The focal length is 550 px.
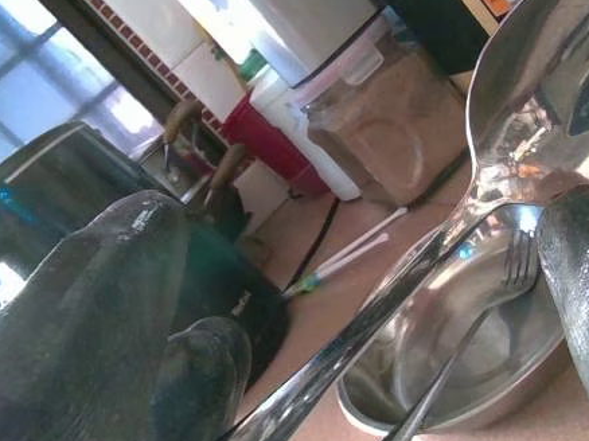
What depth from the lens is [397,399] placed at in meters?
0.29

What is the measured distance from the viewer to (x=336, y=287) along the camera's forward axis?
50.0 cm

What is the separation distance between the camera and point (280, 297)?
511 millimetres

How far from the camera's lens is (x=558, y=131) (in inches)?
4.19

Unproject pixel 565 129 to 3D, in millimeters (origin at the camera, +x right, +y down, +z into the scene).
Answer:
(56, -19, 106)

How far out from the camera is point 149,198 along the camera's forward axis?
3.64 inches

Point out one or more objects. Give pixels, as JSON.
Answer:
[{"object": "spoon handle", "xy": [355, 319]}, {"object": "fork", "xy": [448, 374]}]

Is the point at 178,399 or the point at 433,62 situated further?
the point at 433,62

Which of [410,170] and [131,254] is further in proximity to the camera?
[410,170]

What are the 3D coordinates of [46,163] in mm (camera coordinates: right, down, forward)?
(-202, -47, 453)

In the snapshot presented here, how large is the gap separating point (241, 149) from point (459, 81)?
291 mm

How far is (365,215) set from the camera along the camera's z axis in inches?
23.23

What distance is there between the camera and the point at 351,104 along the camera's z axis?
0.46m

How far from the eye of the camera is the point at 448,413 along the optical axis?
24.8 centimetres

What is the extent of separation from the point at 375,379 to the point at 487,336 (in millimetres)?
67

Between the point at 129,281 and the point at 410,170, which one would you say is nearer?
the point at 129,281

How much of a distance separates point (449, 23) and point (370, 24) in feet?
0.26

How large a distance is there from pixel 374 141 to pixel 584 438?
307 millimetres
